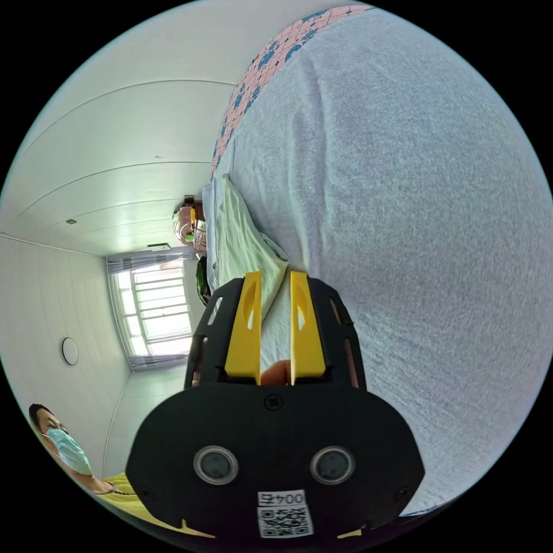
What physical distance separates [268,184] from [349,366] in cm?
26.1

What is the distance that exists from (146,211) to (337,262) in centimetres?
193.5

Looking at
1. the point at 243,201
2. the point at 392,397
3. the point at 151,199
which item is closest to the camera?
the point at 392,397

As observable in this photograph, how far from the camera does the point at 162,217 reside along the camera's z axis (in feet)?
4.913

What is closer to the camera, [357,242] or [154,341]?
[357,242]

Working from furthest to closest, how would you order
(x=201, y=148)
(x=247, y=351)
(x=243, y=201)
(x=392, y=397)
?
(x=201, y=148)
(x=243, y=201)
(x=392, y=397)
(x=247, y=351)

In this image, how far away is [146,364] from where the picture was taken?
2.773 m

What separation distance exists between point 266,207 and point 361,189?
0.167 m

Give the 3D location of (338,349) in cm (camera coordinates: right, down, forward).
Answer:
(2.8, 3.2, 6.7)

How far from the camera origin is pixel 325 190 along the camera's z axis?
141 millimetres

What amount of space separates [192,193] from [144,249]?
8.356 ft

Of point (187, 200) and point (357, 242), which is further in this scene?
point (187, 200)

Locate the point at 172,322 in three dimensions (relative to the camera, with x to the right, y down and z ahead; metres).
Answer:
(-2.533, 1.006, 3.301)

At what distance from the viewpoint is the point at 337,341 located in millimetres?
71

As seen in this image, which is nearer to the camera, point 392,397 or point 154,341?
point 392,397

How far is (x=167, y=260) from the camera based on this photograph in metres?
3.116

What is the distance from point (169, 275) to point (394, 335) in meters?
4.104

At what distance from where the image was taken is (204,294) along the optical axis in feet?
5.860

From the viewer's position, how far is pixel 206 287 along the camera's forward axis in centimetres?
175.7

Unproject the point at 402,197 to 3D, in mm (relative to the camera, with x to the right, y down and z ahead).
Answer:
(86, -58, 83)

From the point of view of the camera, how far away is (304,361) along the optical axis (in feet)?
0.209

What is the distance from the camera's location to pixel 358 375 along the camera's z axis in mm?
58

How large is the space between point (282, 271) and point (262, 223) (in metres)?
0.109
